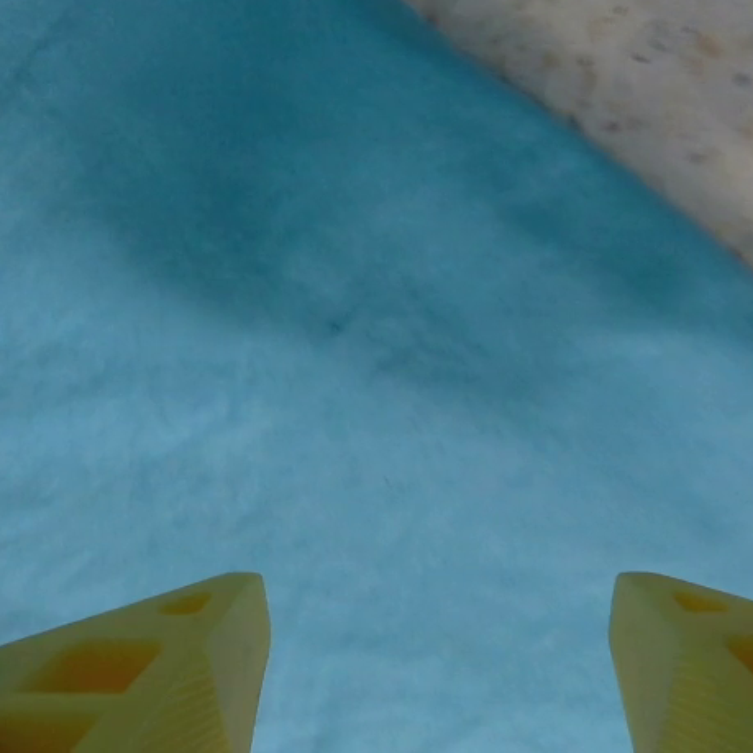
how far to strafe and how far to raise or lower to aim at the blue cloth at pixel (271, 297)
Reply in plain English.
You point straight at the blue cloth at pixel (271, 297) after moving 3.5 cm to the left and 2.5 cm up.

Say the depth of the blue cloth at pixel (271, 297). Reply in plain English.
The blue cloth at pixel (271, 297) is at a depth of 13.7 cm.

